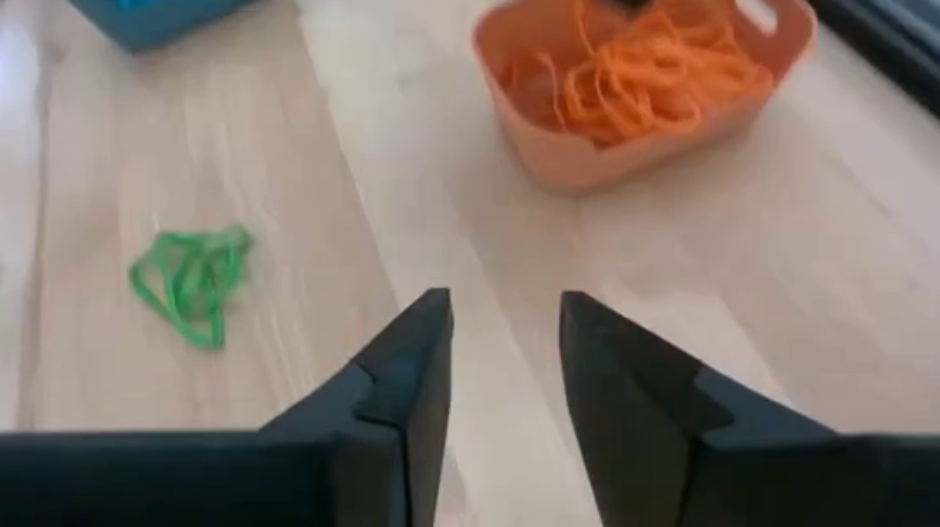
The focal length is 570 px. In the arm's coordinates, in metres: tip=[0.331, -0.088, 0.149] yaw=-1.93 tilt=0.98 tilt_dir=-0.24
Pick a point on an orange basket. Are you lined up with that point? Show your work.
Orange basket: pixel (649, 65)
Spot straight below the gripper: (546, 468)
Gap right in the image: about 0.070 m
Gap up in the image: about 0.186 m
Image right, in the arm's axes = (cos(yaw), sin(yaw)) = (cos(-1.93), sin(-1.93)) = (-0.352, -0.936)
Image up, in the arm's axes = (-sin(yaw), cos(yaw)) = (0.936, -0.352)
Move = gap right * image right + gap up * image up = 0.070 * (-0.352, -0.936) + 0.186 * (0.936, -0.352) = (0.149, -0.131) m
Target = tip + move = (0.331, -0.088) + (0.149, -0.131) = (0.480, -0.219) m
Length of the move = sqrt(0.149^2 + (-0.131)^2) = 0.198 m
Lined up (within 0.02 m)? 0.198 >= 0.02, so no
